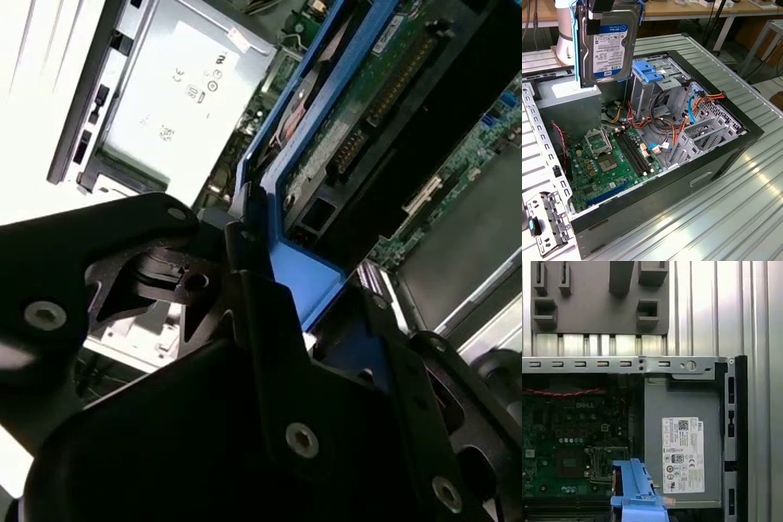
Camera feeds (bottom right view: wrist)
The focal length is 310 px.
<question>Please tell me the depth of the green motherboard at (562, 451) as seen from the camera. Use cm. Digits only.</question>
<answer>44.2</answer>
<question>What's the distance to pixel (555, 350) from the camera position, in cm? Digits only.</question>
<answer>46.5</answer>
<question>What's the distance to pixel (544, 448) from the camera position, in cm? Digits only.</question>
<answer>44.0</answer>
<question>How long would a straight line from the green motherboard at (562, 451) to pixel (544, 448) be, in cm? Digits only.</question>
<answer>2.7</answer>
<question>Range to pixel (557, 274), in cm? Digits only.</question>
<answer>46.4</answer>
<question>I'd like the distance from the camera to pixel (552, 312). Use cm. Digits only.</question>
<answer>45.0</answer>
